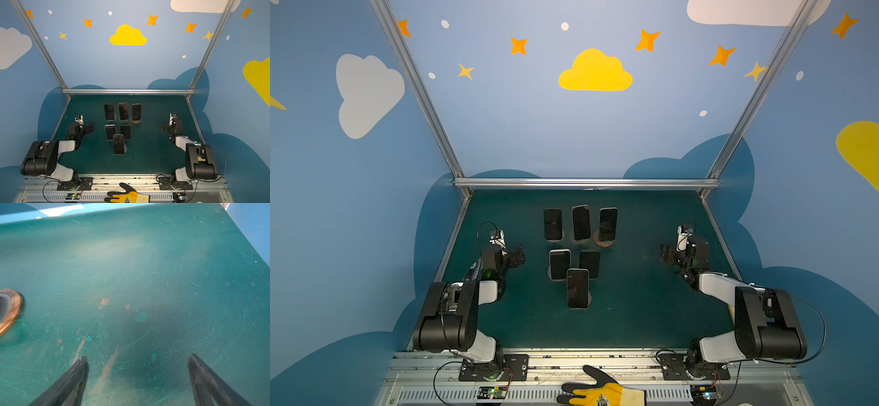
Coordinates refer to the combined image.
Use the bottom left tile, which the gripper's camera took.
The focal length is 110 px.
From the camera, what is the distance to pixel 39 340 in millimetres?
180

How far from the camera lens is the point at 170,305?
0.184 m

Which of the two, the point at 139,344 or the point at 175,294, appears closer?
the point at 139,344

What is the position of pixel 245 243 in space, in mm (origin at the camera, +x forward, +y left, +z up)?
(222, -225, 116)

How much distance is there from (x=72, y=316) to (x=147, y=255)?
0.582 ft

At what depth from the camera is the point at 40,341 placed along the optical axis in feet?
0.587

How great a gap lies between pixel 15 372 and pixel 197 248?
0.356 meters

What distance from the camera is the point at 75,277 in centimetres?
22.3

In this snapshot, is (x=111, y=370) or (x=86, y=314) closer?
(x=111, y=370)

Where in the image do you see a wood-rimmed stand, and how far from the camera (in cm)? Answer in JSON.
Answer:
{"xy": [13, 315], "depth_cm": 19.5}

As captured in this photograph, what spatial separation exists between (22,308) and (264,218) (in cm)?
51.0

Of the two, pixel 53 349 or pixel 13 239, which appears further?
pixel 13 239

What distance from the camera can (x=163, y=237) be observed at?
9.80 inches

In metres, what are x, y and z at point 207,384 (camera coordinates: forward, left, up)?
(0.073, -0.045, -0.046)

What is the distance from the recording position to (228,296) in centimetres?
18.2

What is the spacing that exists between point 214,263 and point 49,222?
17.16 inches

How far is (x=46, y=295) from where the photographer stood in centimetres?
21.3

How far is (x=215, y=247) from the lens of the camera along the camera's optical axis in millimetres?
224
